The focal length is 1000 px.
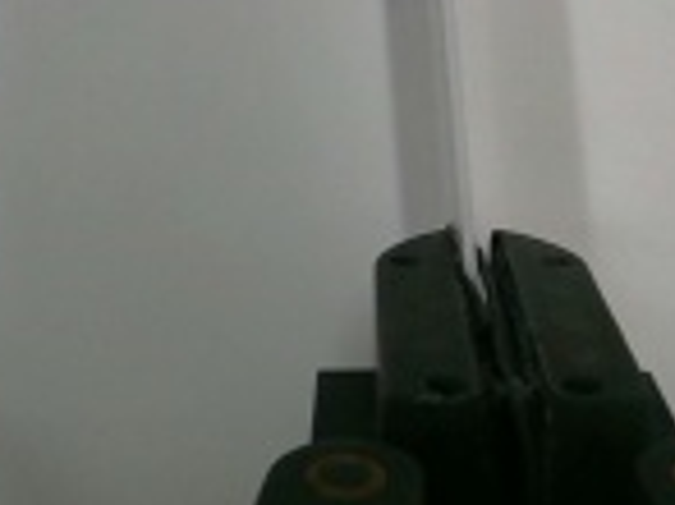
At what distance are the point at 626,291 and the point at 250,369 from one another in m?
0.045

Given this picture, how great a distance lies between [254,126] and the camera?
0.125 m

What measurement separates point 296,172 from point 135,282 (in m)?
0.024

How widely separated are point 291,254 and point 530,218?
2.9 centimetres

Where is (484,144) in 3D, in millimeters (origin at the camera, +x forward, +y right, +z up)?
(120, 18, 13)

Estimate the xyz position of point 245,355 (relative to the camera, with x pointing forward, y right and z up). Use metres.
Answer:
(0.121, -0.011, -0.012)

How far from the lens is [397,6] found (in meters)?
0.123

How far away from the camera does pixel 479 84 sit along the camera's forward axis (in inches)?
4.74

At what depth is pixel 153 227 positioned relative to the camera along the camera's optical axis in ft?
0.413

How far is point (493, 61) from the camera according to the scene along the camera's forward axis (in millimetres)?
120

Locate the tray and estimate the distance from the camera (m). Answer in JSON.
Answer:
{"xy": [107, 117], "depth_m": 0.129}

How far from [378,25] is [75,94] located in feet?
0.131

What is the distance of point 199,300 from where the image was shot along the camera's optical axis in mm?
123

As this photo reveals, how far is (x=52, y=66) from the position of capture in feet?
0.431

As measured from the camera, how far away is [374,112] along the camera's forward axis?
12.3cm
